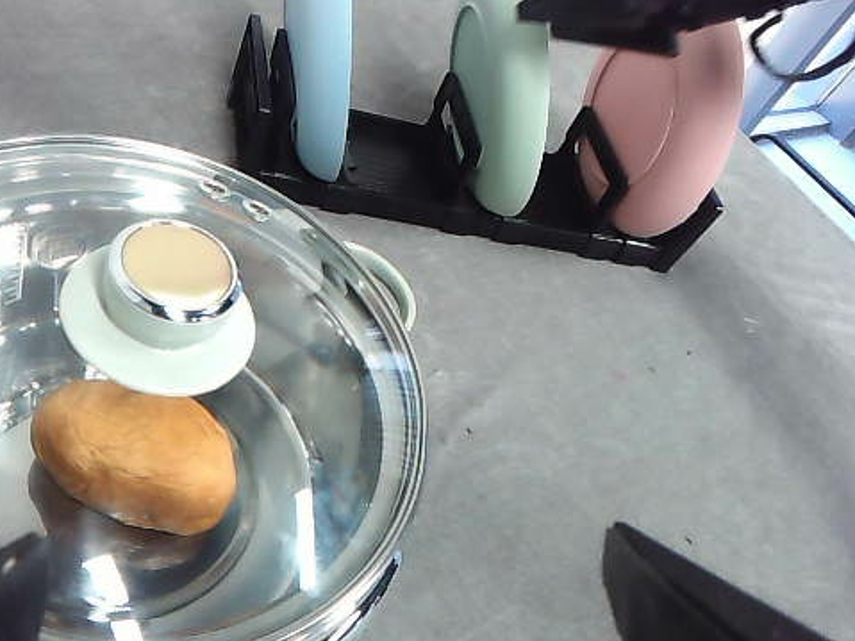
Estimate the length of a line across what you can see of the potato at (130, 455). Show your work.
Actual span ≈ 9.0 cm
Edges: (31, 434), (236, 478)
Span in the image = √((236 − 31)² + (478 − 434)²) = 210 px
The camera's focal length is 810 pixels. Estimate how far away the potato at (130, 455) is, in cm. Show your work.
Distance = focal length × actual span / span in the image = 810 × 9.0 / 210 = 34.7 cm
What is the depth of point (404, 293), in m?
0.43
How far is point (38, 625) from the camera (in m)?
0.12
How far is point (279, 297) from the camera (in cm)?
40.4
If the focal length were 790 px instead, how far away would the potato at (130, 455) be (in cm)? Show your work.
Distance = focal length × actual span / span in the image = 790 × 9.0 / 210 = 33.9 cm
